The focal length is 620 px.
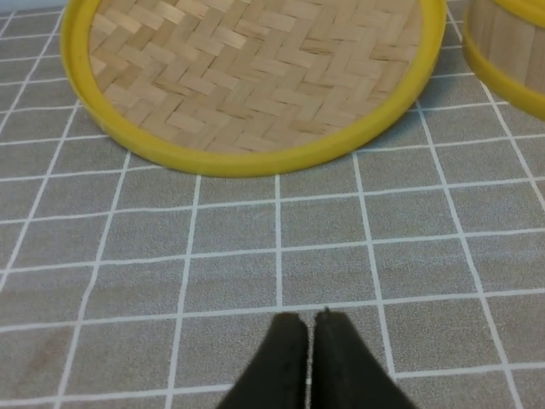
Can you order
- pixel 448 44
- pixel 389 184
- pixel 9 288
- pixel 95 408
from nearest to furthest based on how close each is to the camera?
pixel 95 408 → pixel 9 288 → pixel 389 184 → pixel 448 44

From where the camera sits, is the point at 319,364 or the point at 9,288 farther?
the point at 9,288

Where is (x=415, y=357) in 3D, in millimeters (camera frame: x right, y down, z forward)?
(62, 66, 265)

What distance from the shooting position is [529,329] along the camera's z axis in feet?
0.886

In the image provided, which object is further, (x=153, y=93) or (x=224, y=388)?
(x=153, y=93)

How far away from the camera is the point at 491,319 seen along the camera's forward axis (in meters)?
0.276

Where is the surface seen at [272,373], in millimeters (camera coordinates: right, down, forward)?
(0, 25, 90)

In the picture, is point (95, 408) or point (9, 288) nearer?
point (95, 408)

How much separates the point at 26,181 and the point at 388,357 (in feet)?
0.812

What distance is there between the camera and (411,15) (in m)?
0.420

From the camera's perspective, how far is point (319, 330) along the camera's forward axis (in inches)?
4.23

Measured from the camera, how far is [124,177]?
37.9 cm

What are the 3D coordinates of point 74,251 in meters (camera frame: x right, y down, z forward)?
(-0.106, 0.025, 0.336)

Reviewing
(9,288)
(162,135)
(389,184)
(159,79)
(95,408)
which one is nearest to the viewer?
(95,408)

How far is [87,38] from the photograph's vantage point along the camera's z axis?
17.09 inches

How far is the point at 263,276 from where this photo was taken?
30.8cm

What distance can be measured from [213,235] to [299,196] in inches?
2.13

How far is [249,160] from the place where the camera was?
0.365 meters

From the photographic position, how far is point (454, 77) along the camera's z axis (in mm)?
428

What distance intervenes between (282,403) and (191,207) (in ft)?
0.906

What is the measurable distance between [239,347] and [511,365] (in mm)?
117

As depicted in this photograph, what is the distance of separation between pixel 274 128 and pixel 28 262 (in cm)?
16.2
